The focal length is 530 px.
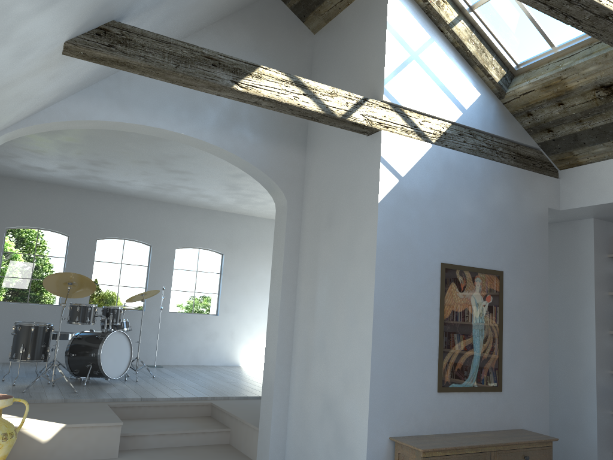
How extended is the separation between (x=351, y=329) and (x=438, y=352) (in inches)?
29.1

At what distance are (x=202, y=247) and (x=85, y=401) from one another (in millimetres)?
4587

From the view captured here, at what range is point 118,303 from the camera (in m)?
9.36

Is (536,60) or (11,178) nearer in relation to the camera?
(536,60)

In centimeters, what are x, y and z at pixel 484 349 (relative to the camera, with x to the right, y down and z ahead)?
(153, 103, 457)

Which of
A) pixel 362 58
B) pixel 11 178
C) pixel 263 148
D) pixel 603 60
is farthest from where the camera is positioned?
pixel 11 178

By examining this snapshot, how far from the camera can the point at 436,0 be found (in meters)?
4.58

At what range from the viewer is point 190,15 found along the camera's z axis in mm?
4306

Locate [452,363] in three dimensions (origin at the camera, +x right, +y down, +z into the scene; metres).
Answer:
(1.21, 1.10, 4.38)

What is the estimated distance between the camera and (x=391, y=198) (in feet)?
13.9

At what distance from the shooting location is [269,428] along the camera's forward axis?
4.92 m

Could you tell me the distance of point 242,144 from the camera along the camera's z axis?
506cm

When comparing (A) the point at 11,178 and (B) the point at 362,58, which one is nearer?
(B) the point at 362,58

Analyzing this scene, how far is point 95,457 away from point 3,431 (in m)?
0.93

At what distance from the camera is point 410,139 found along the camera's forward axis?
441 centimetres

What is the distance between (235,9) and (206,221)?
5618 mm

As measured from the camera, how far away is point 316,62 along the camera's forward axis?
17.9 ft

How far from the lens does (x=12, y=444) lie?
4.25 m

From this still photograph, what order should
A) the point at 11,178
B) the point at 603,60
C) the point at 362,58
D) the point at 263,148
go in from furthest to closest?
1. the point at 11,178
2. the point at 263,148
3. the point at 362,58
4. the point at 603,60

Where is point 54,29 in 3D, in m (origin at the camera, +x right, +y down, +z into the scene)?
(-1.39, -1.10, 2.91)

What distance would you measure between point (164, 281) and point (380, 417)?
653 centimetres

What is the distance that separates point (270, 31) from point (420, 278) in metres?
2.90
